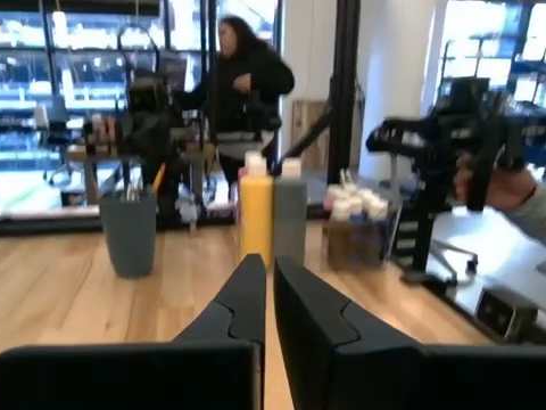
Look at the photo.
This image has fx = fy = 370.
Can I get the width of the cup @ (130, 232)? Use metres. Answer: 0.070 metres wide.
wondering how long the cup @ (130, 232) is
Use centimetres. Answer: It comes to about 12.8 centimetres.
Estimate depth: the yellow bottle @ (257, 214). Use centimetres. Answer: Approximately 54.0 centimetres.
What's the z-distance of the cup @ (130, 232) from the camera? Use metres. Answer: Maybe 0.519 metres.
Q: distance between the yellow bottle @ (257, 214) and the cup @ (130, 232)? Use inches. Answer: I get 7.2 inches.
